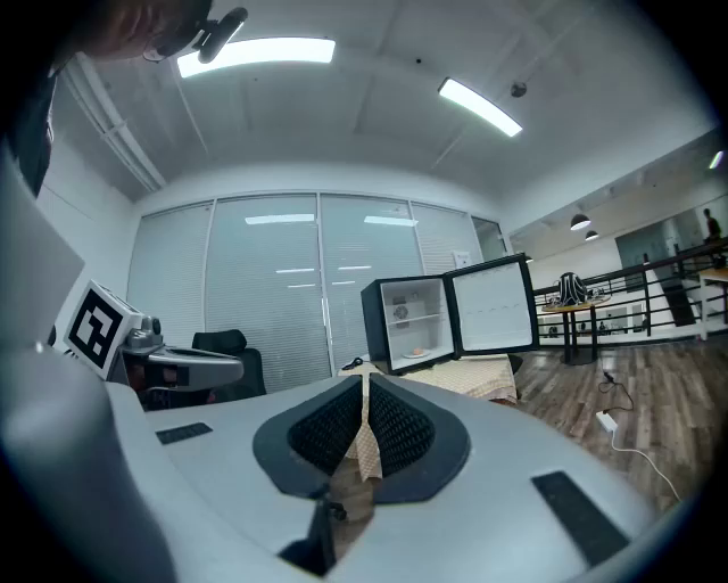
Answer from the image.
Q1. Report the point-to-point distance between the surface at 309,294 and the plate at 415,353.
A: 0.50 meters
B: 0.12 meters
C: 0.24 meters
D: 1.01 meters
A1. D

Q2. What's the camera's distance to the surface at 366,368?
A: 2.05 meters
B: 0.99 meters
A2. B

Q3. Estimate how far from the lens the plate at 415,353 is.
A: 0.90 meters
B: 1.94 meters
C: 4.22 meters
A3. A

Q4. Is it the surface at 309,294 or the surface at 373,320 that's closer to the camera?
A: the surface at 373,320
B: the surface at 309,294
A4. A

Q5. Check whether the distance from the camera to the surface at 319,359 is below 3 meters.
A: No
B: Yes
A5. B

Q6. Say how far the surface at 331,142 is from the surface at 329,375.
A: 1.66 meters
B: 2.74 meters
A6. B

Q7. Tell me which of the surface at 331,142 and the surface at 271,157 sits nearer to the lens.
A: the surface at 271,157
B: the surface at 331,142
A7. A

